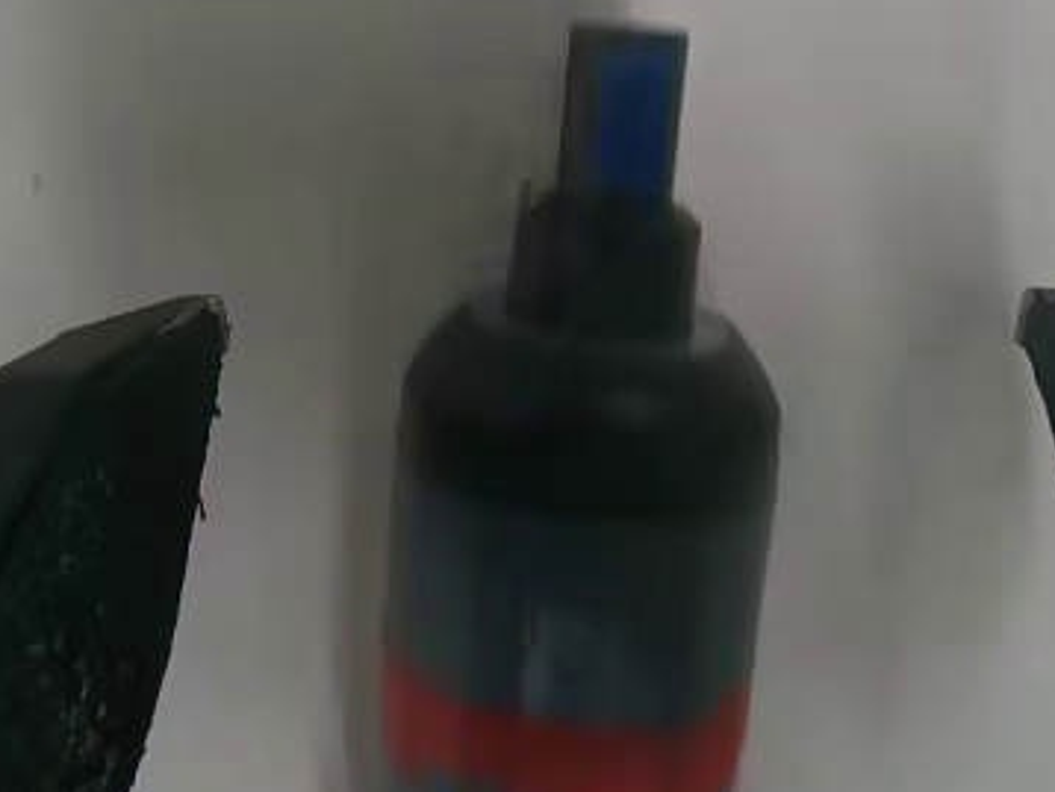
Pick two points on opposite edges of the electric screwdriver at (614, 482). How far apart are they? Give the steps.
Actual size ≈ 3.1 cm
Endpoints: (393, 467), (775, 494)
Size in the image = sqrt((775 - 393)^2 + (494 - 467)^2) = 383 px
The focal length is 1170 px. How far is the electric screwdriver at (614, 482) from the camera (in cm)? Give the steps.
Distance from the camera = focal length * actual size / size in the image = 1170 * 3.1 / 383 = 9.5 cm
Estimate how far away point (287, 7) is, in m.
0.104
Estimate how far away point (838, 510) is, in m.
0.111
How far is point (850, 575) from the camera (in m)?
0.112
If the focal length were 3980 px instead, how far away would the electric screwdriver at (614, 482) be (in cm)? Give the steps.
Distance from the camera = focal length * actual size / size in the image = 3980 * 3.1 / 383 = 32.2 cm
